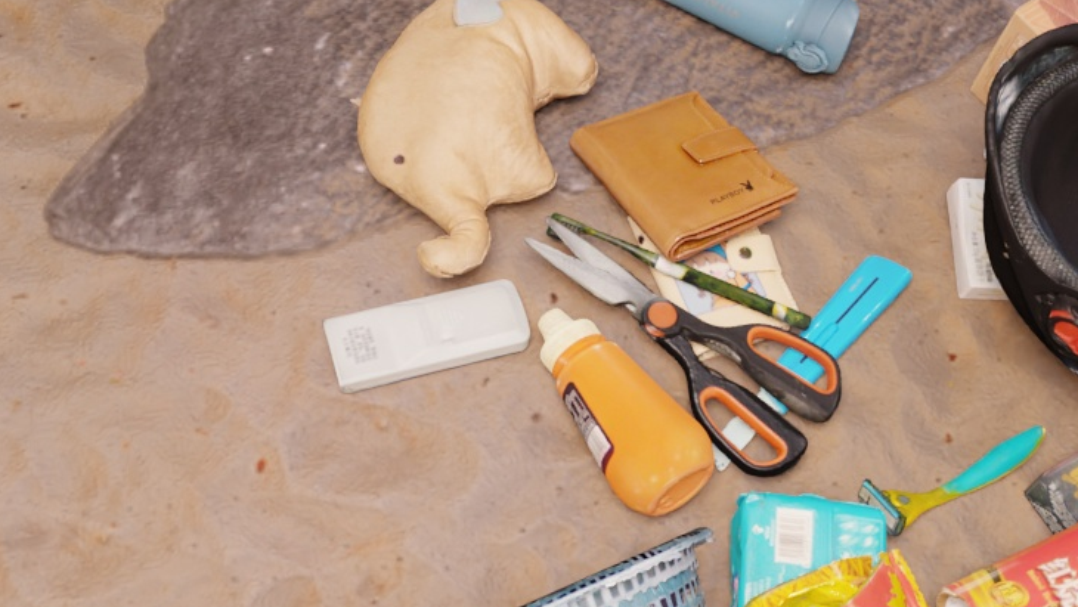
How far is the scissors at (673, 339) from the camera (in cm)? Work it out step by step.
Edge pixels: (527, 243), (829, 419)
Real size parallel to the image plane ≈ 22.5 cm
Apparent size = √((829 - 527)² + (419 - 243)²) = 350 px
Focal length ≈ 1360 px
Distance = focal length × real size / apparent size = 1360 × 22.5 / 350 = 87.4 cm
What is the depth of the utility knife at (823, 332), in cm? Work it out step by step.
Edge pixels: (897, 262), (715, 462)
Real size parallel to the image plane ≈ 17.9 cm
Apparent size = √((897 - 715)² + (462 - 262)²) = 270 px
Distance = focal length × real size / apparent size = 1360 × 17.9 / 270 = 90.2 cm
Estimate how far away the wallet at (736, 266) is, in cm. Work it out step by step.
Edge pixels: (626, 219), (794, 299)
Real size parallel to the image plane ≈ 12.6 cm
Apparent size = √((794 - 626)² + (299 - 219)²) = 186 px
Distance = focal length × real size / apparent size = 1360 × 12.6 / 186 = 92.1 cm
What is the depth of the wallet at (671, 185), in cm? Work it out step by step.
Edge pixels: (571, 139), (796, 192)
Real size parallel to the image plane ≈ 15.7 cm
Apparent size = √((796 - 571)² + (192 - 139)²) = 231 px
Distance = focal length × real size / apparent size = 1360 × 15.7 / 231 = 92.4 cm
